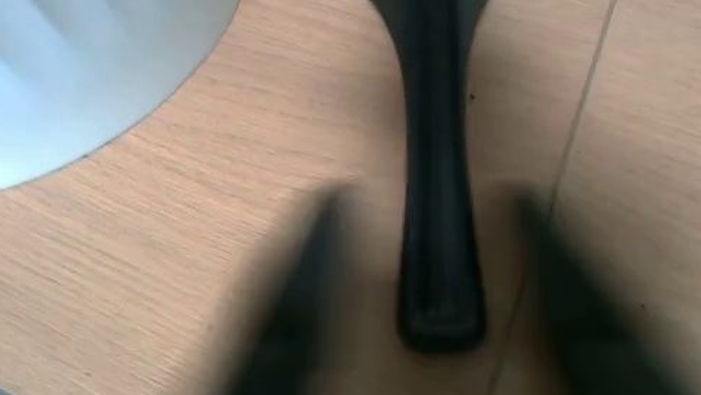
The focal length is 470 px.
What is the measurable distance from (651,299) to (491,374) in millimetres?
48

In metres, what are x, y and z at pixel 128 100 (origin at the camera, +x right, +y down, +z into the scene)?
(-0.068, -0.030, 0.150)

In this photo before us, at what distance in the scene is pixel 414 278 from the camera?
119 mm

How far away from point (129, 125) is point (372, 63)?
0.263ft

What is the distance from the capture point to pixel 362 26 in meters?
0.16

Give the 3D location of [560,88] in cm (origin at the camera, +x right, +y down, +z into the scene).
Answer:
(6.9, -3.6, 14.9)

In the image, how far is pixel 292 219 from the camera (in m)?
0.14

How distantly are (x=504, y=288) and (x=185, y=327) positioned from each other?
0.09 metres

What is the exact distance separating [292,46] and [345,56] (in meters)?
0.02

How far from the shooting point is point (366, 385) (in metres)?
0.12

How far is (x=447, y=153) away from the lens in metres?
0.13

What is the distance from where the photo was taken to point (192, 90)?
15.9cm

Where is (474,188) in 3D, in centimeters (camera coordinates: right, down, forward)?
(3.7, -0.3, 13.5)

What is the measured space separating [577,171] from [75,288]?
147 millimetres

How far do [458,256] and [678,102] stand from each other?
9.4cm

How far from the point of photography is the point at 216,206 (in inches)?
5.52

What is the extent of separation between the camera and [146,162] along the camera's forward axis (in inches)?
5.87

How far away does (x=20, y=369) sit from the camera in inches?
4.96
